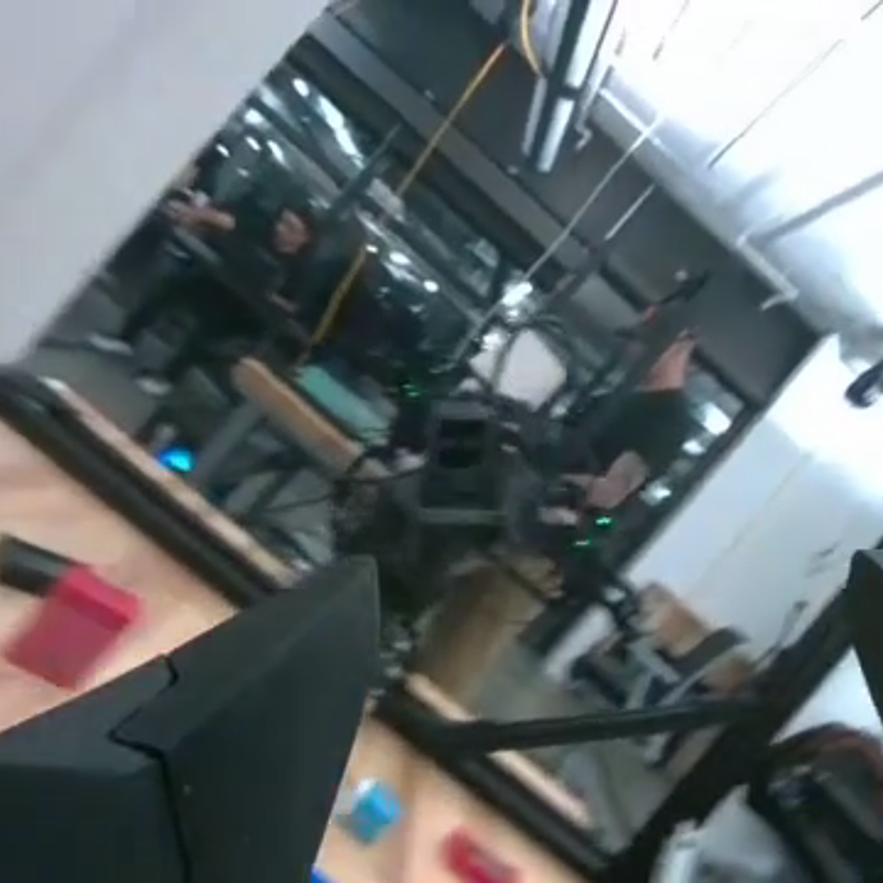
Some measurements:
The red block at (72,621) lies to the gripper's left.
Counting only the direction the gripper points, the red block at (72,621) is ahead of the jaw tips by 28.5 cm.
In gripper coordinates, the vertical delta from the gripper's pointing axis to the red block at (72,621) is 18.6 cm down.
